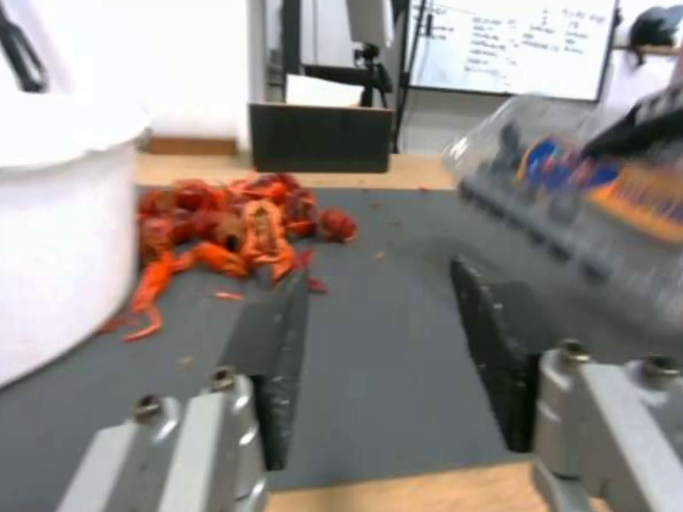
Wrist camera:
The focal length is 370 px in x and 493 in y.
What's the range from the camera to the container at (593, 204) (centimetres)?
23.8 centimetres
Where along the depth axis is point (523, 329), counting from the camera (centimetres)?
8.6 centimetres
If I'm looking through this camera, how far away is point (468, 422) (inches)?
7.3 inches
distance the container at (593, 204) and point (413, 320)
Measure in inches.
5.2 inches
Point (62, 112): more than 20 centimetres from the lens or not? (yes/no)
Yes
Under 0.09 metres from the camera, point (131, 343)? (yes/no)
No
